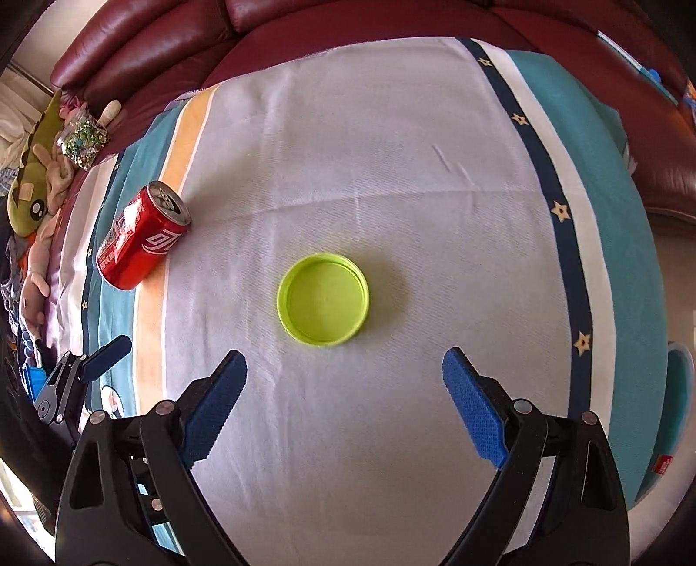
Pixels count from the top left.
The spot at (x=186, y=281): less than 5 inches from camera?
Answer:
No.
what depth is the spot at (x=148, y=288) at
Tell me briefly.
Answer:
Around 8.1 inches.
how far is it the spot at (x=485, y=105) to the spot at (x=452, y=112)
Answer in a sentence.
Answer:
They're about 1.4 inches apart.
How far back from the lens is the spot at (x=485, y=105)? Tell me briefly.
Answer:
6.6 inches, roughly.
